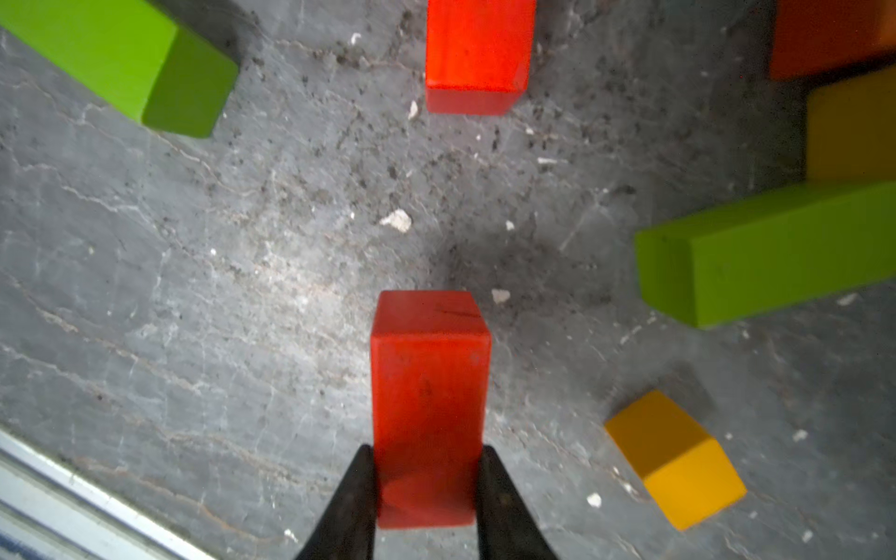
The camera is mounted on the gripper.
The TCP reaches the red block at (430, 337) after a tool-frame translation of two millimetres to the left, forty-four millimetres up and two millimetres back.
Relative to the end effector, the orange-yellow cube at (676, 458) falls on the right.
